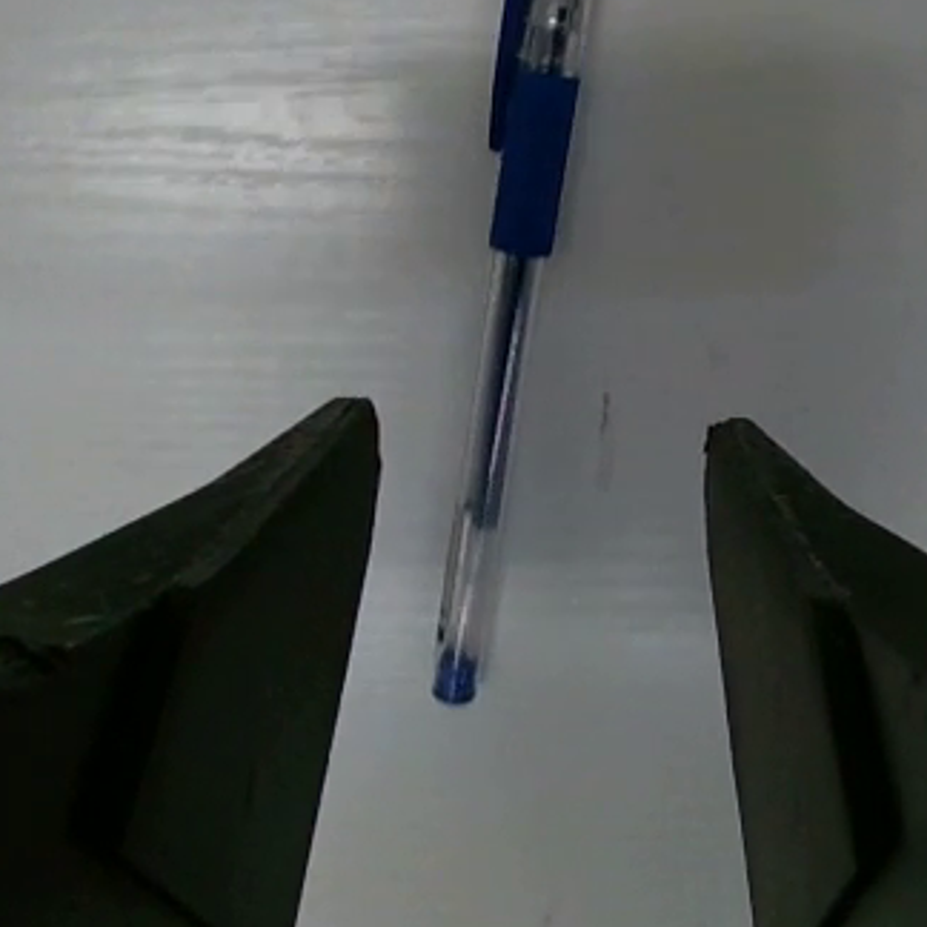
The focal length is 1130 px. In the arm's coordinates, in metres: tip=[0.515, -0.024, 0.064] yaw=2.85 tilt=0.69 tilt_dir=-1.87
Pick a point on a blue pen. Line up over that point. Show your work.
Blue pen: pixel (525, 213)
Spot straight below the gripper: (544, 354)
Offset right in the picture: about -0.003 m
Offset up in the picture: about 0.025 m
Picture right, in the arm's axes = (cos(yaw), sin(yaw)) = (cos(2.85), sin(2.85)) = (-0.958, 0.287)
Picture up, in the arm's axes = (-sin(yaw), cos(yaw)) = (-0.287, -0.958)
Move = offset right * picture right + offset up * picture up = -0.003 * (-0.958, 0.287) + 0.025 * (-0.287, -0.958) = (-0.004, -0.025) m
New position = tip + move = (0.515, -0.024) + (-0.004, -0.025) = (0.511, -0.049) m
Distance to move = sqrt((-0.004)^2 + (-0.025)^2) = 0.025 m
Lined up already (within 0.02 m)? 0.025 >= 0.02, so no
